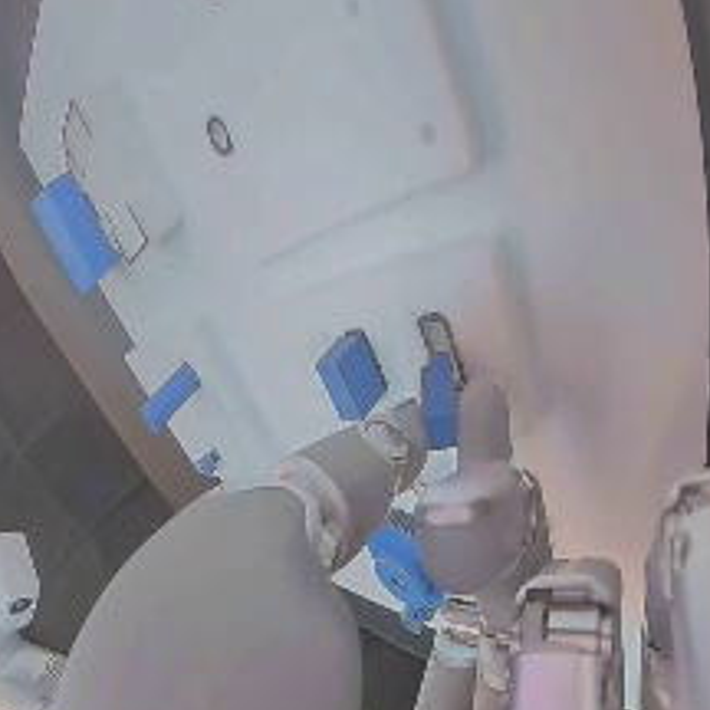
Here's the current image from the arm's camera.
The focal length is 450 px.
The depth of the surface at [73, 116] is 0.196 m.
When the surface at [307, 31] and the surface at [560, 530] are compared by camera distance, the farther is the surface at [560, 530].
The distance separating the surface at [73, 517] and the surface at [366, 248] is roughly 1.311 m.
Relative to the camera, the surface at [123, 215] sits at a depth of 0.212 m.
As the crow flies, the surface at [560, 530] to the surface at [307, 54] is 0.156 m.
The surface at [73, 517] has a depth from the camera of 1.109 m.
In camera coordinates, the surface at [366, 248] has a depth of 0.151 m.
